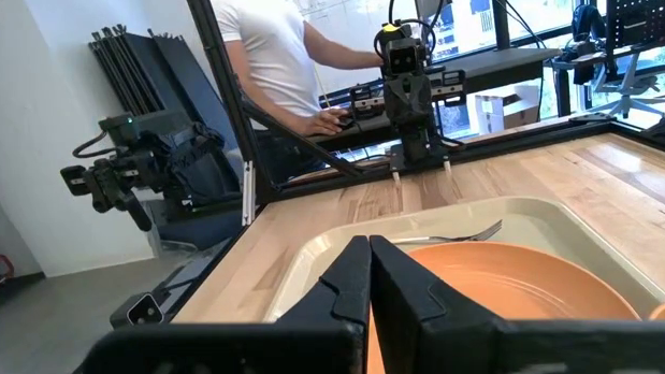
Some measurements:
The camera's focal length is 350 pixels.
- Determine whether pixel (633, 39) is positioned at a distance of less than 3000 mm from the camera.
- yes
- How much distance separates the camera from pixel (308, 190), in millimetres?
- ~809 mm
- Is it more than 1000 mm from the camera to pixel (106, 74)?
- yes
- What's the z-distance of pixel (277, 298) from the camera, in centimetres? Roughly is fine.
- ~41 cm
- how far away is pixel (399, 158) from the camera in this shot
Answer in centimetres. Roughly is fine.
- ~78 cm
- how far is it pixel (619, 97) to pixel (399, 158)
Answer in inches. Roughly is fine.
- ~125 in
